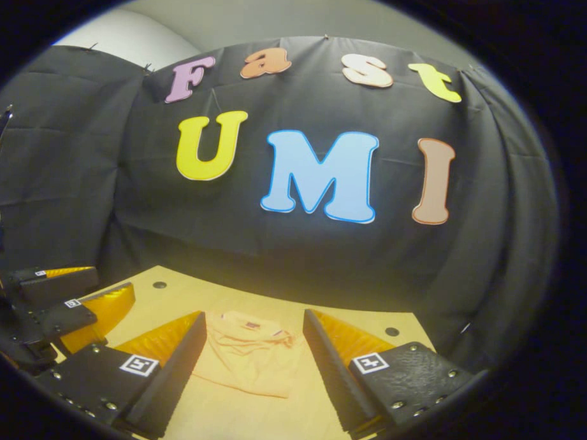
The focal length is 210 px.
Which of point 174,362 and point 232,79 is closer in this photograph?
point 174,362

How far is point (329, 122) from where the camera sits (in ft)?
1.971

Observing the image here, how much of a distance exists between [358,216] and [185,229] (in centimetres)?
61.1

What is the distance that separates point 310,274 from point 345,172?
37.8cm

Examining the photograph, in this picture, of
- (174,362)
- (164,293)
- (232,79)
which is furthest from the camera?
(232,79)

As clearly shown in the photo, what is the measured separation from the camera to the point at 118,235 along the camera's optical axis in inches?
27.24

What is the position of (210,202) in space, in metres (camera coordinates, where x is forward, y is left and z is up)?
(0.679, 0.294, 0.075)

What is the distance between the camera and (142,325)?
1.149ft

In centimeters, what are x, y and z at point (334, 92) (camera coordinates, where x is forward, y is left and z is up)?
(59.1, -17.6, 51.4)

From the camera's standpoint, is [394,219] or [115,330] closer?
[115,330]

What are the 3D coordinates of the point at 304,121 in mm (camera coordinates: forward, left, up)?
(619, -54, 377)

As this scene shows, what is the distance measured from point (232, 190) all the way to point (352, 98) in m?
0.574

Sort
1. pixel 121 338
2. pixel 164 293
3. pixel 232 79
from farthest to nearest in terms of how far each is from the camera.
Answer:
pixel 232 79, pixel 164 293, pixel 121 338

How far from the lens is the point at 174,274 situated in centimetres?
68.7

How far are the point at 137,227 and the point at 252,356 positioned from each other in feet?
2.563

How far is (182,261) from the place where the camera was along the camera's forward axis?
0.707 metres

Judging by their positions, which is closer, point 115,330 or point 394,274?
point 115,330

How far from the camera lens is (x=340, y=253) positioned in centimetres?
62.0

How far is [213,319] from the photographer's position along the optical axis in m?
0.469

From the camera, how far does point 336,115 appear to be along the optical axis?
0.595m

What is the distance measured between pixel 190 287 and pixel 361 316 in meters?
0.609

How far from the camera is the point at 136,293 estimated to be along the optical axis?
477 millimetres

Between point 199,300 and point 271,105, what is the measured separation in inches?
32.15
